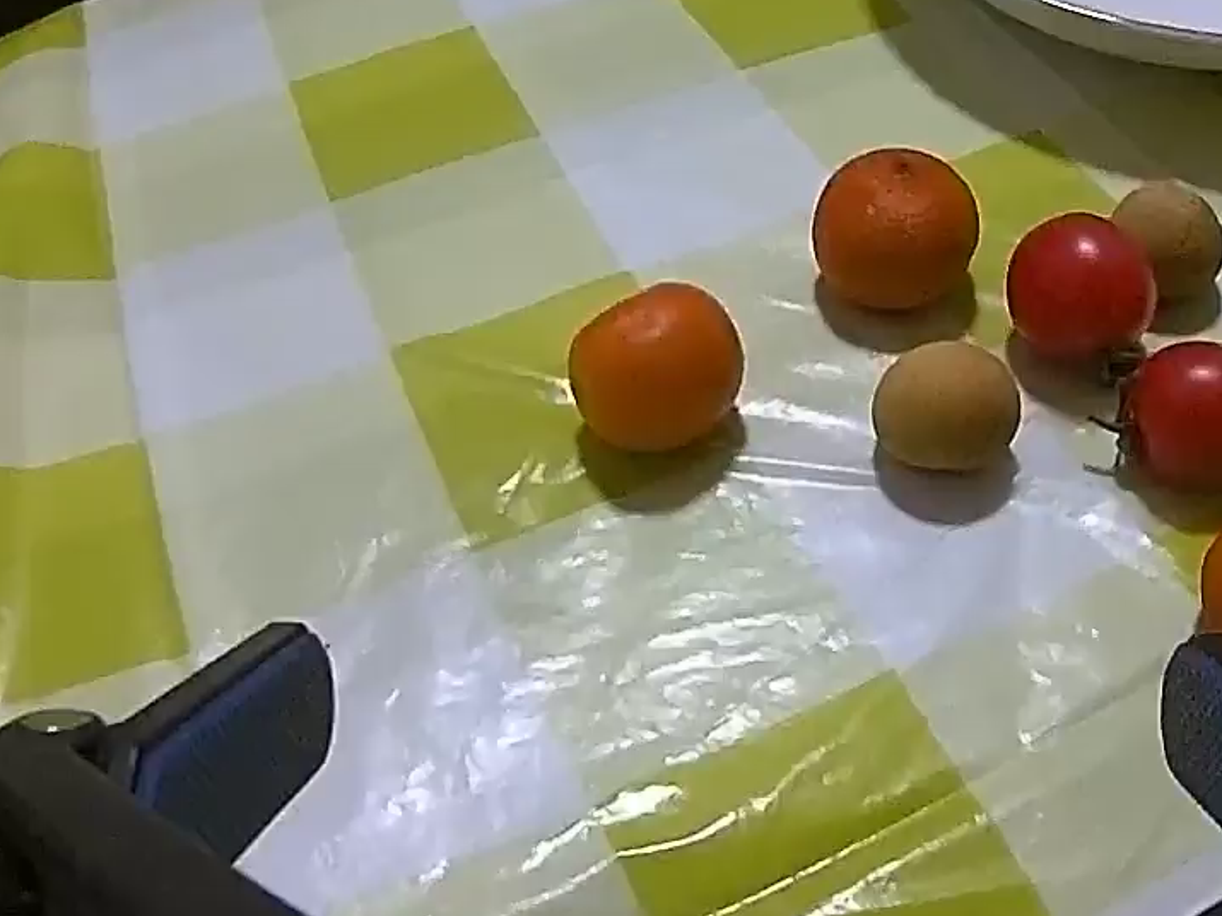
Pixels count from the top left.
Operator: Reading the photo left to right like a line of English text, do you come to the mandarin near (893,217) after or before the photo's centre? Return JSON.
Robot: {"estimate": "after"}
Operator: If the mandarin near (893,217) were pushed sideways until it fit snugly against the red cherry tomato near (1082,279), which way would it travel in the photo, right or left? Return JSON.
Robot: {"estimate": "right"}
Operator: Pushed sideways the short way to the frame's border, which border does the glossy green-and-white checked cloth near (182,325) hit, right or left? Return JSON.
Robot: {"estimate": "left"}
